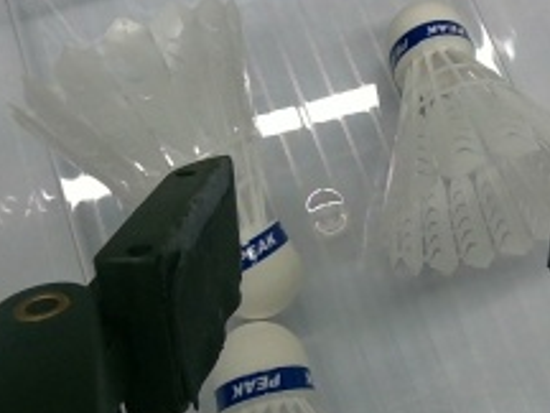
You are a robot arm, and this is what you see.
Say which is more distant from the camera: the surface at (171, 126) or the surface at (215, 200).
The surface at (171, 126) is further away.

is the surface at (311, 246) closer than 10 cm to the camera
Yes or no?
No.

Is the surface at (166, 266) nearer the camera than the surface at (317, 154), or is it the reverse?
The surface at (166, 266), I think.

Please report the distance between the lens and the surface at (304, 223).
Depth: 17.8 cm.

Let me know the depth of the surface at (126, 93).
12.9 cm or so.

